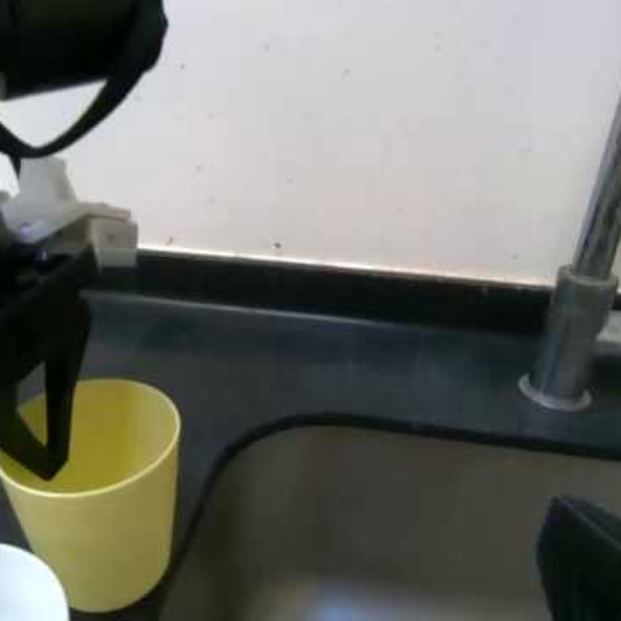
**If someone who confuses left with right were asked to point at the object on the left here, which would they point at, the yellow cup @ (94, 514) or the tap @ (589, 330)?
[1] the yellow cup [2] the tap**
[2] the tap

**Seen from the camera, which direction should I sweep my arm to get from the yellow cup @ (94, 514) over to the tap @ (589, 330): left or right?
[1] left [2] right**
[2] right

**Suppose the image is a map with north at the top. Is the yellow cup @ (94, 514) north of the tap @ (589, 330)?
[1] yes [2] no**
[2] no

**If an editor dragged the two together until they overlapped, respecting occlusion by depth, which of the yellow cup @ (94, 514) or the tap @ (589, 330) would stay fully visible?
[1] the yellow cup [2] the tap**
[1] the yellow cup

